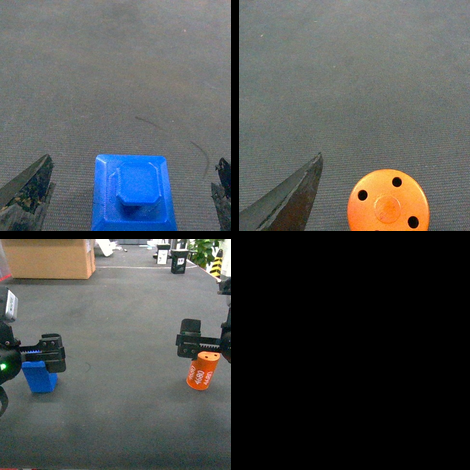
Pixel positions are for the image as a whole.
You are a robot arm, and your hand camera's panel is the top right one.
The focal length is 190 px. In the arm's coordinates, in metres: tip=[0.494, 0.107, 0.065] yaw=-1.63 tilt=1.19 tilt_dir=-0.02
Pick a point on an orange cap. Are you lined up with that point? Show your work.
Orange cap: at (387, 203)
Spot straight below the gripper: (394, 177)
Offset right in the picture ≈ -0.004 m
Offset up in the picture ≈ -0.014 m
Picture right, in the arm's axes = (cos(yaw), sin(yaw)) = (cos(-1.63), sin(-1.63)) = (-0.059, -0.998)
Picture up, in the arm's axes = (-sin(yaw), cos(yaw)) = (0.998, -0.059)
Move = offset right * picture right + offset up * picture up = -0.004 * (-0.059, -0.998) + (-0.014) * (0.998, -0.059) = (-0.014, 0.005) m
New position = tip + move = (0.494, 0.107) + (-0.014, 0.005) = (0.480, 0.112) m
Distance to move = sqrt((-0.014)^2 + 0.005^2) = 0.015 m
Lined up (within 0.02 m)? 0.015 < 0.02, so yes
